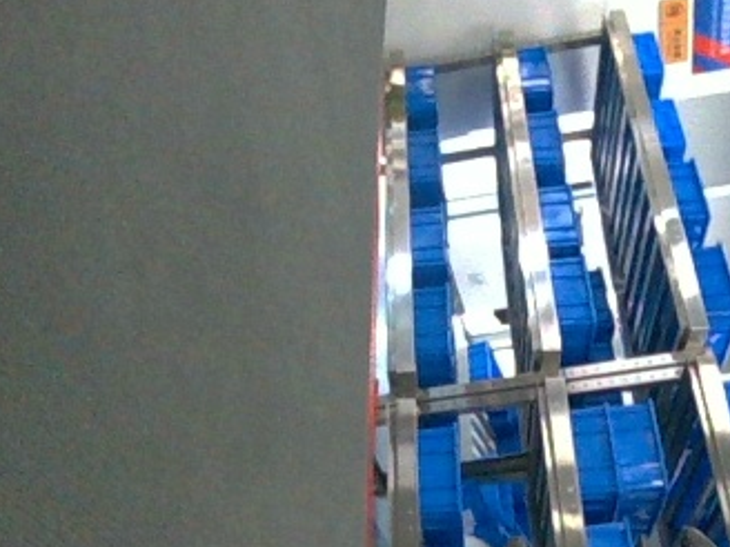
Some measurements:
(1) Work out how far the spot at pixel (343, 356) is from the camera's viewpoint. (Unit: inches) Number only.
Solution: 30.2
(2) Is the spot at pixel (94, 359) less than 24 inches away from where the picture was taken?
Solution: yes
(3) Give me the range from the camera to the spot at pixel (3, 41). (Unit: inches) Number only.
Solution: 13.8
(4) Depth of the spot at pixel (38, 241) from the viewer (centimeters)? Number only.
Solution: 34.8
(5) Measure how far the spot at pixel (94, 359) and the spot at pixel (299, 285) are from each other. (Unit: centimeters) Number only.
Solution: 31.0
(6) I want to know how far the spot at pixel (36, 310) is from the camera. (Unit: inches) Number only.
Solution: 13.4
